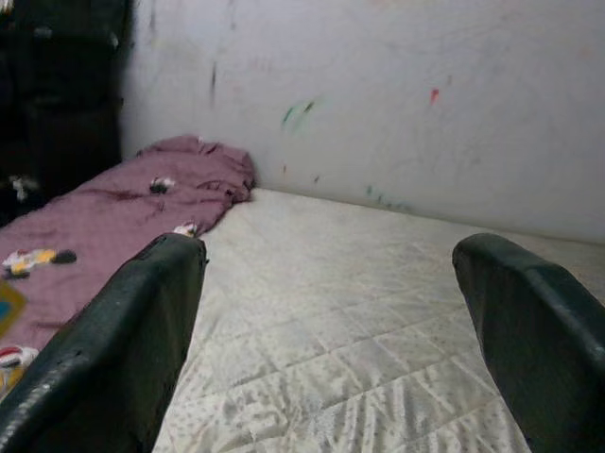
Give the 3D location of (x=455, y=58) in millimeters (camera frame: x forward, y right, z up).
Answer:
(1076, 428, 462)

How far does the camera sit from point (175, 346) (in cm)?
8.1

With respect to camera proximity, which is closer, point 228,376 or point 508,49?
point 228,376

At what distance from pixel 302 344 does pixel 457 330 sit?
0.303m

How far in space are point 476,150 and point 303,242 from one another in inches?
23.51

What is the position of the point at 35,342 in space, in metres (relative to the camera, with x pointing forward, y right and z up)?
(0.603, -0.419, -0.187)

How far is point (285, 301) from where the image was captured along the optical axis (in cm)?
77.3

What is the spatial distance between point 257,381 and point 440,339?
0.345 m

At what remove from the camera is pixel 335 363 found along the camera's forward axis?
24.89 inches

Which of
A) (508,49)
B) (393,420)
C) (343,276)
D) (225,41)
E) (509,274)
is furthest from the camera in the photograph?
(225,41)

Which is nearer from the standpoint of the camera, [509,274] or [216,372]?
[509,274]

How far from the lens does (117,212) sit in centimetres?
102.2

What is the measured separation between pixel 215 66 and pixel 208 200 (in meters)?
0.473

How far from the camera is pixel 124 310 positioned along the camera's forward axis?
6.2 centimetres

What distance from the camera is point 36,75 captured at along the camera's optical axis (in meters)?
1.045

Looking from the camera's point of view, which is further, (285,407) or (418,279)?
(418,279)

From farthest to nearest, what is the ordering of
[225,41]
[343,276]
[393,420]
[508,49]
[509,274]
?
[225,41] > [508,49] > [343,276] > [393,420] > [509,274]

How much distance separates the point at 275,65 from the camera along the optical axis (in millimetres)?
1214

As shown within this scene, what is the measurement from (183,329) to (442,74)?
1.187m

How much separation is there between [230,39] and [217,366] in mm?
1024

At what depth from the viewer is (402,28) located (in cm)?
108.5

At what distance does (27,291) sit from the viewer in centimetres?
72.3

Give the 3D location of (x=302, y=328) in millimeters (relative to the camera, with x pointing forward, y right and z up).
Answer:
(703, 1, -194)
